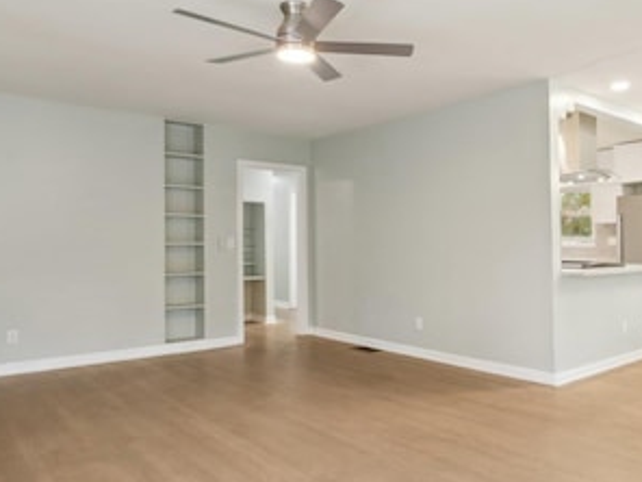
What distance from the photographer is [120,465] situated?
10.9 ft

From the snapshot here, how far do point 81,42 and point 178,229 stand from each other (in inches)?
120

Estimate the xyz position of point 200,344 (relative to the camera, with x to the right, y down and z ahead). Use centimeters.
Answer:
(-129, 119, 678)

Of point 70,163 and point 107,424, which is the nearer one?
point 107,424

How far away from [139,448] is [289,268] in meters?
6.82

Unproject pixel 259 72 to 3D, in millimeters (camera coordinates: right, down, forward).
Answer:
(-442, -1345, 4634)

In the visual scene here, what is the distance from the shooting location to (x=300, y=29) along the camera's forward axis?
9.96ft

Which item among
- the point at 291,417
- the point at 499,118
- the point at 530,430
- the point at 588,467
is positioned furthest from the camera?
the point at 499,118

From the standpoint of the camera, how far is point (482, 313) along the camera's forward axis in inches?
200

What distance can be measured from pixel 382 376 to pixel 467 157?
223cm

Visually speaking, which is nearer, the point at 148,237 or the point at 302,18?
the point at 302,18

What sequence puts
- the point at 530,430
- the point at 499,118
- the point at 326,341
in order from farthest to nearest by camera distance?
the point at 326,341, the point at 499,118, the point at 530,430

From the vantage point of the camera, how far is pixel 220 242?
6916 mm

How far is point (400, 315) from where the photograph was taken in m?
6.12

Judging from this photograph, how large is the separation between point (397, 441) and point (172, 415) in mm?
1721

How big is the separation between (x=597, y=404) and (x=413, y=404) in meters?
1.37

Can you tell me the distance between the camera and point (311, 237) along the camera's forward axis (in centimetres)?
766

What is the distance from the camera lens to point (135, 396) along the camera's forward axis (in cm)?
483

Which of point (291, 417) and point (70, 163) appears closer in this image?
point (291, 417)

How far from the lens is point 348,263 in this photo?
6.98 meters

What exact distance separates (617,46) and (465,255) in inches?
92.2

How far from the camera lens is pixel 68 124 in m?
6.11

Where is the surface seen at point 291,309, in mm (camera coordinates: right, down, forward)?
(-410, 1212, 10130)
